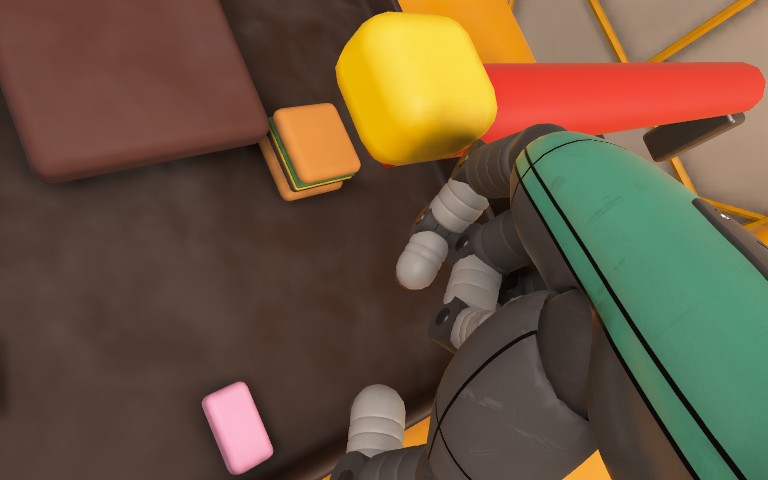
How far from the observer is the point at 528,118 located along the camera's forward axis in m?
0.23

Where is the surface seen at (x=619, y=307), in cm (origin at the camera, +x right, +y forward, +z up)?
(3.5, 8.7, -1.0)

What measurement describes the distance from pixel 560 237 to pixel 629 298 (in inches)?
0.86

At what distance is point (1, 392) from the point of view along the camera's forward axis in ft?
0.79

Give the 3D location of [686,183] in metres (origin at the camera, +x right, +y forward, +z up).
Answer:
(0.651, 1.246, 0.122)

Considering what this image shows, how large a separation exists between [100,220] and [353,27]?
0.798 ft

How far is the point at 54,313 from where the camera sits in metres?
0.26

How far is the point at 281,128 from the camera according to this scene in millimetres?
328

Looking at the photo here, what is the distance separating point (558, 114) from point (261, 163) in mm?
181

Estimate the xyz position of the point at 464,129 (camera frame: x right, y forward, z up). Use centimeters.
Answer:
(2.5, 18.0, 3.4)

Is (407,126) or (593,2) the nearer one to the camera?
(407,126)

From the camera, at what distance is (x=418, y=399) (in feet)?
1.13

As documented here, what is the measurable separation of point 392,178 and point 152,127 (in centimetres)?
16.9

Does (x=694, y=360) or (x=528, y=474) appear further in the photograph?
(x=528, y=474)

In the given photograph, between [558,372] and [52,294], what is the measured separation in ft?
0.81

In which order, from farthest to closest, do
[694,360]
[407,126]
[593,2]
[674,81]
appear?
[593,2] > [674,81] > [407,126] > [694,360]

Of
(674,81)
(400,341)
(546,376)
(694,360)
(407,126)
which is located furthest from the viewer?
(400,341)

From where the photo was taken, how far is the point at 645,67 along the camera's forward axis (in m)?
0.30

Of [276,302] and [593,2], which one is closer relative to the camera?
[276,302]

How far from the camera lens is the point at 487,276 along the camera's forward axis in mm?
176

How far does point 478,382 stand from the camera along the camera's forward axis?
0.336 ft

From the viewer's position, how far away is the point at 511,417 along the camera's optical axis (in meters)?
0.10

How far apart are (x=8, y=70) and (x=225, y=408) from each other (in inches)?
7.27
